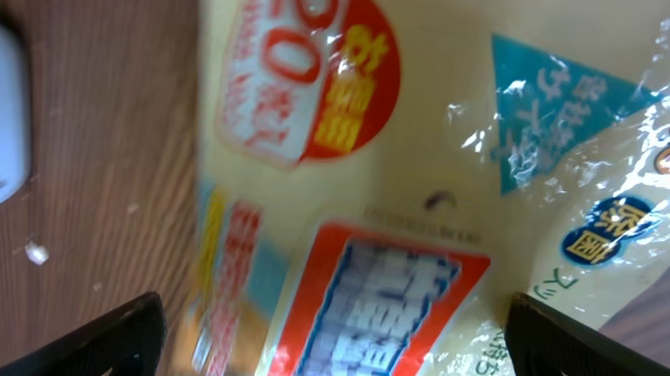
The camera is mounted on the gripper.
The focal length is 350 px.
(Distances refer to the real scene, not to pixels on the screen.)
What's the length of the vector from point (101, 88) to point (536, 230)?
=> 15.2 cm.
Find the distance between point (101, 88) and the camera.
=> 12.8 cm.
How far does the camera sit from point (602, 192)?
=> 8.9 cm.
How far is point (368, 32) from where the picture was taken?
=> 8.6 cm.
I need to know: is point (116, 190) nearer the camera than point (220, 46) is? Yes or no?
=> No.
